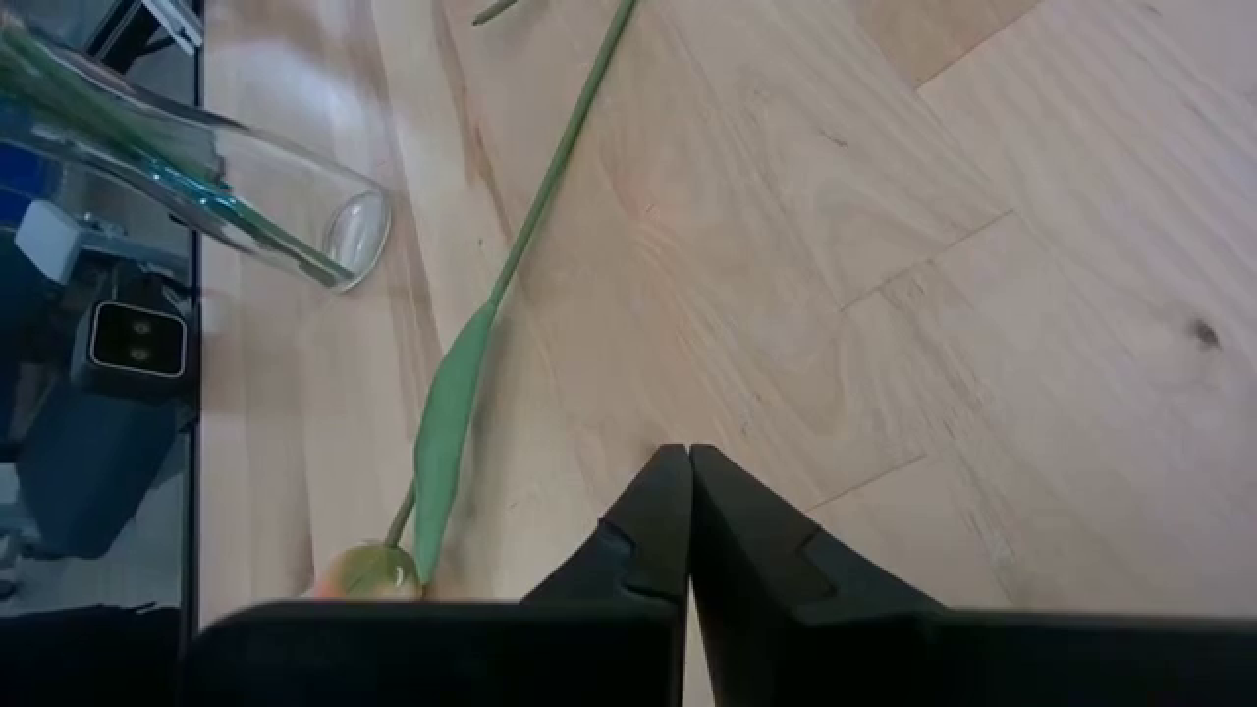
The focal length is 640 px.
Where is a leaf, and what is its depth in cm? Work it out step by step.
Location: (452, 393)
Edges: (416, 554), (468, 322)
Apparent size = √((468 − 416)² + (554 − 322)²) = 238 px
Physical size ≈ 8.6 cm
Depth = focal length × physical size ÷ apparent size = 640 × 8.6 ÷ 238 = 23.1 cm
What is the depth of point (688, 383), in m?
0.196
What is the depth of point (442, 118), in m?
0.313
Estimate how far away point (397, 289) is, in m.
0.290
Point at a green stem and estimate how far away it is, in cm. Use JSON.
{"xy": [560, 160], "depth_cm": 25.0}
